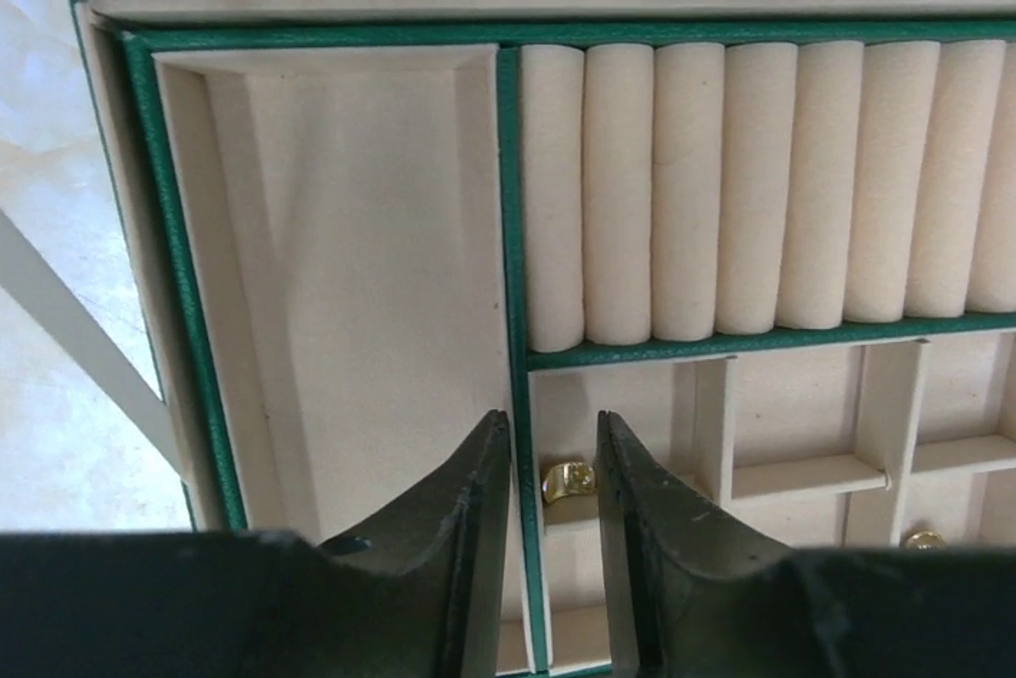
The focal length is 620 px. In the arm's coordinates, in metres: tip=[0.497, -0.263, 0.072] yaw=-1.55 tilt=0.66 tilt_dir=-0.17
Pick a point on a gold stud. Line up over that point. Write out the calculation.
Gold stud: at (571, 477)
Going straight down, the gripper lands at: (549, 413)
Gap right in the image ≈ 0.006 m
Gap up in the image ≈ -0.017 m
Image right, in the arm's axes = (cos(yaw), sin(yaw)) = (cos(-1.55), sin(-1.55)) = (0.021, -1.000)
Image up, in the arm's axes = (-sin(yaw), cos(yaw)) = (1.000, 0.021)
Move = gap right × image right + gap up × image up = 0.006 × (0.021, -1.000) + (-0.017) × (1.000, 0.021) = (-0.017, -0.006) m
New position = tip + move = (0.497, -0.263) + (-0.017, -0.006) = (0.480, -0.269) m
Distance to move = √((-0.017)² + (-0.006)²) = 0.018 m
Lined up already (within 0.02 m)? 0.018 < 0.02, so yes
